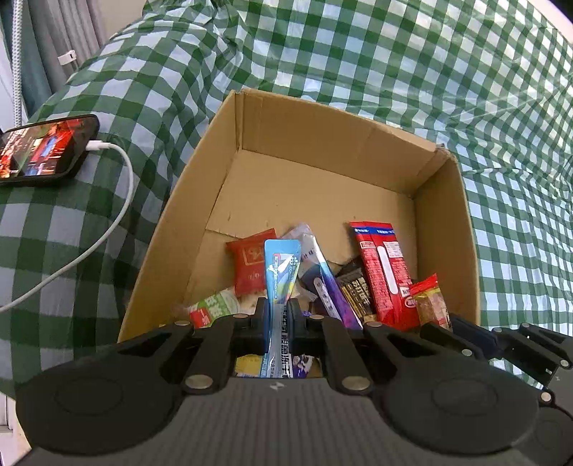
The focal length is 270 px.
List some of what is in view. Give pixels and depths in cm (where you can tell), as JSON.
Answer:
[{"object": "phone", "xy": [43, 151]}, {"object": "white cable", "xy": [116, 223]}, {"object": "long blue snack stick", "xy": [281, 272], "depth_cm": 16.2}, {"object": "open cardboard box", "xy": [443, 229], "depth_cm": 26.7}]

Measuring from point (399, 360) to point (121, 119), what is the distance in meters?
0.300

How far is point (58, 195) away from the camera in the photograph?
0.166 metres

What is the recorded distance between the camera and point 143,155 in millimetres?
248

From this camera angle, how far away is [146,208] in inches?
10.92

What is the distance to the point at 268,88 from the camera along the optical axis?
0.462 m

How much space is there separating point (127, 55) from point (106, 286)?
0.293 m

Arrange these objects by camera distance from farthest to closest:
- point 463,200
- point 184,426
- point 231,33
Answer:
1. point 231,33
2. point 463,200
3. point 184,426

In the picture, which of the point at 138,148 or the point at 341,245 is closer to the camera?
the point at 138,148

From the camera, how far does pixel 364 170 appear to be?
33.7 centimetres

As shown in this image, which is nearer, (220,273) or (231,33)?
(220,273)

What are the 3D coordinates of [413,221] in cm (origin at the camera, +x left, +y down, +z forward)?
(-18.6, -2.5, 33.5)

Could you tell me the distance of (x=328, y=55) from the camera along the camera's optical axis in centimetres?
43.5

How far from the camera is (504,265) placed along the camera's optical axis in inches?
13.87

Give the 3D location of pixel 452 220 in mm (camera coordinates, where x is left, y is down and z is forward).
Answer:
(-195, -21, 254)

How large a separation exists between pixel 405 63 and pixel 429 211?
1.152 ft

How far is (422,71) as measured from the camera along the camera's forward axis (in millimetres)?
419

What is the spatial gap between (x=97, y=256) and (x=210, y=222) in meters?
0.137
